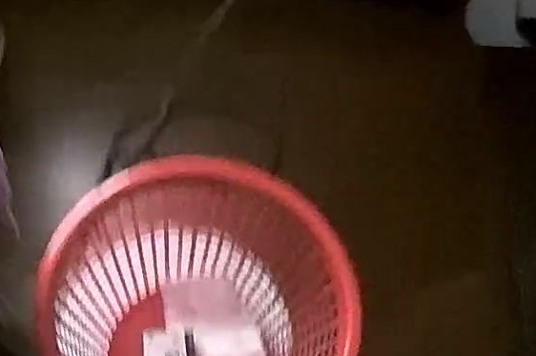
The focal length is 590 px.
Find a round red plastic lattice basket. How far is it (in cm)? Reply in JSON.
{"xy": [169, 219], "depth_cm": 44.2}
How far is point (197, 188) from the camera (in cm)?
41.7
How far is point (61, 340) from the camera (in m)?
0.38
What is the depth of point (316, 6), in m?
1.05
